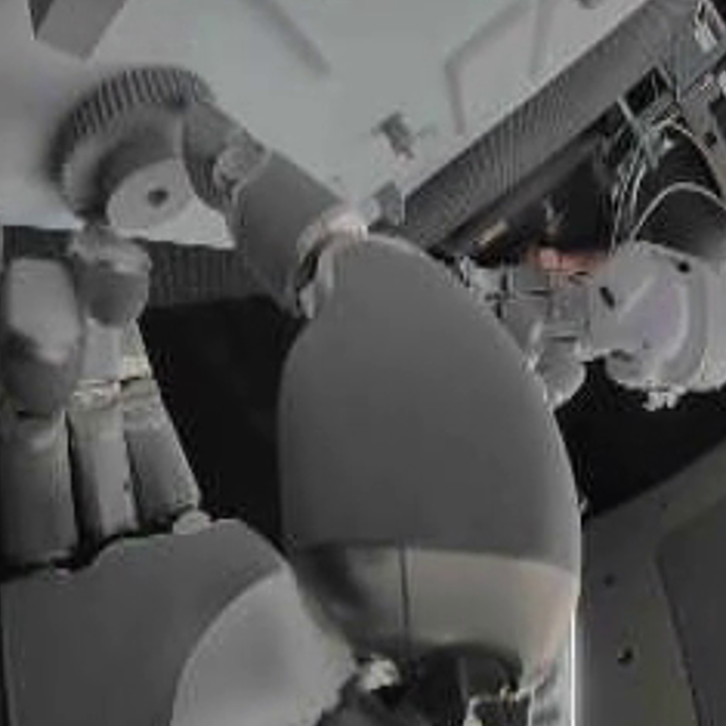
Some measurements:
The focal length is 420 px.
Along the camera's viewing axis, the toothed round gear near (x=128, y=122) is 8.9 cm out.
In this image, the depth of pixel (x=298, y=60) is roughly 13.1 cm.
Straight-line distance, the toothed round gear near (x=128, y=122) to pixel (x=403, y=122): 16.3 cm.
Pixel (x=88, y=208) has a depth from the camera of 10.3 cm.
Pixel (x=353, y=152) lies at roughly 22.8 cm from the camera.
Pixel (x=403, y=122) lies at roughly 21.7 cm from the camera.
